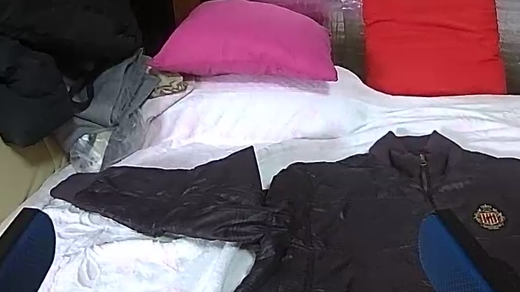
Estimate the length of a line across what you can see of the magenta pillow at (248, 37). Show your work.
Physical size ≈ 36.2 cm
Edges: (171, 34), (329, 41)
Size in the image = √((329 - 171)² + (41 - 34)²) = 158 px
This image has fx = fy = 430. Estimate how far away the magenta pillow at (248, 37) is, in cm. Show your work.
Distance = focal length · physical size / size in the image = 430 · 36.2 / 158 = 98.5 cm
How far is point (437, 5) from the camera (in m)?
1.082
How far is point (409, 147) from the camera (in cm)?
71.6
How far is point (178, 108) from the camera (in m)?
0.934
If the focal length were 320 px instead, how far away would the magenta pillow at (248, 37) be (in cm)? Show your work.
Distance = focal length · physical size / size in the image = 320 · 36.2 / 158 = 73.3 cm
